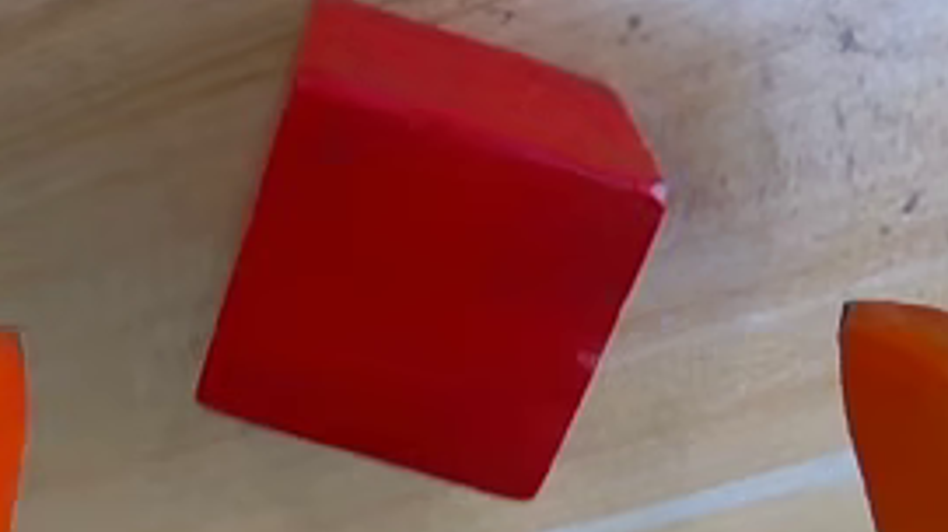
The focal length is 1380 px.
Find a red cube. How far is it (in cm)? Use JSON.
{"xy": [460, 208], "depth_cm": 13.9}
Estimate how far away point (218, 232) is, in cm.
18.5
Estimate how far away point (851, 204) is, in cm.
18.1
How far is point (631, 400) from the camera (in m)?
0.194
